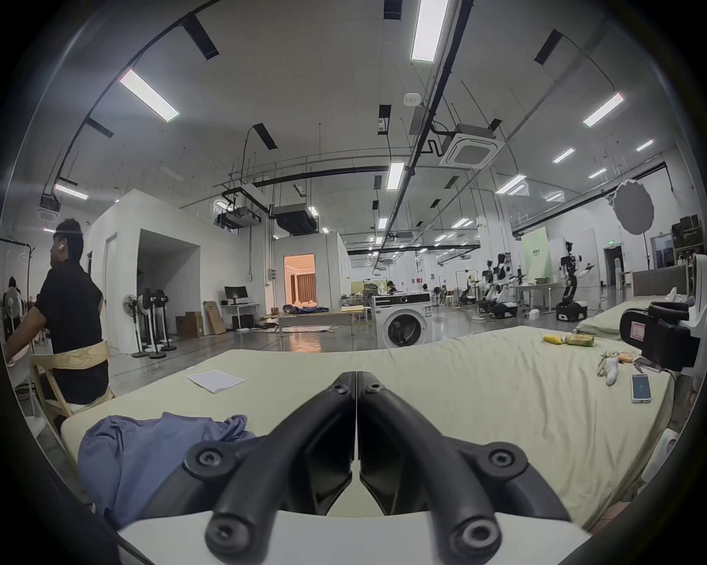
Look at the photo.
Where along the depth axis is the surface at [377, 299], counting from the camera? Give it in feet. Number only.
6.9
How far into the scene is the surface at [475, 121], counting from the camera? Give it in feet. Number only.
12.9
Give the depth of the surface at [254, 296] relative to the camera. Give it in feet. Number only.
20.7
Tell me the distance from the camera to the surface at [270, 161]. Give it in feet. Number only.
18.7
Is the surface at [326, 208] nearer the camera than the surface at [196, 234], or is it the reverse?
surface at [196, 234]
